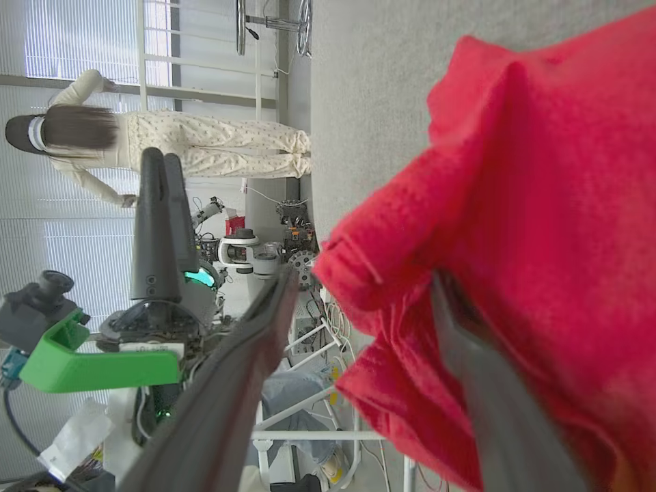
Which is farther from the spot the photo was taken from, the spot at (373, 98) or the spot at (47, 387)? -> The spot at (373, 98) is the more distant one.
How far away from the viewer does the spot at (36, 27) sit? -> Around 226.3 centimeters.
Can you tell how far the spot at (335, 68) is from the camera? -> The spot at (335, 68) sits about 35.5 centimeters away.
Tell me the distance between the camera and the spot at (519, 26). -> About 11.6 centimeters from the camera.
